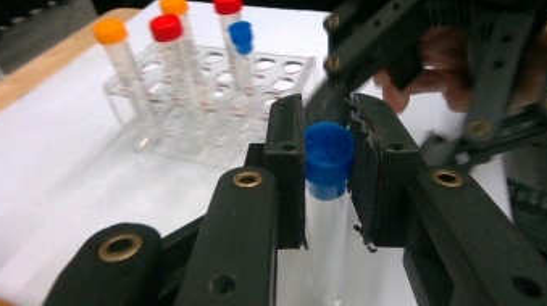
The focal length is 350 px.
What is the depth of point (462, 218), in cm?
5.8
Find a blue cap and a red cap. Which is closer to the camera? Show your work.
Blue cap: at (329, 148), depth ≈ 8.8 cm
Red cap: at (228, 2), depth ≈ 25.7 cm
Depths: 8.8 < 25.7
Closer: blue cap
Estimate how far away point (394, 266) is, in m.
0.23
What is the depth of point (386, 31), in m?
0.15
